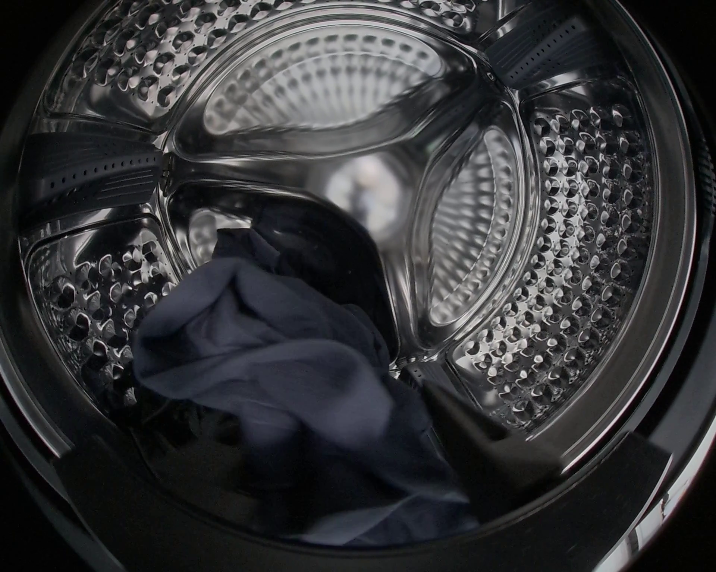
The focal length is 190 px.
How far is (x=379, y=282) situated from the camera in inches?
8.41

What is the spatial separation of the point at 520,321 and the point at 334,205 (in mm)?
257

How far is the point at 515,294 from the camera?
21.5cm

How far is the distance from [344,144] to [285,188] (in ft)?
0.222

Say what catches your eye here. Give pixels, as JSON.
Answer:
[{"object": "steel drum", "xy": [589, 224]}]

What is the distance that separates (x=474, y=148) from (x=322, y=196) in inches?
6.94

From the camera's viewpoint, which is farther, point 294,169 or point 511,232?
point 511,232

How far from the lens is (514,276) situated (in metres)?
0.221

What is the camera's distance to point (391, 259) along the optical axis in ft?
0.666

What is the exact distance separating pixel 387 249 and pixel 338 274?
59 mm

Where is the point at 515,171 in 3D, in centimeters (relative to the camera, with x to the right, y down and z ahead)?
(20.4, -14.7, 18.1)

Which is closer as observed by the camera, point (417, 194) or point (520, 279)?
point (417, 194)

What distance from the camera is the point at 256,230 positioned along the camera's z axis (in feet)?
0.626

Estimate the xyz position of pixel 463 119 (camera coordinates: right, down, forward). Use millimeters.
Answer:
(111, -172, 145)

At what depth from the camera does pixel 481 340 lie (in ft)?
0.760

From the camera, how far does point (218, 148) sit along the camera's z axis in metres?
0.147

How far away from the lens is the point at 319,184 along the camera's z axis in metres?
0.163
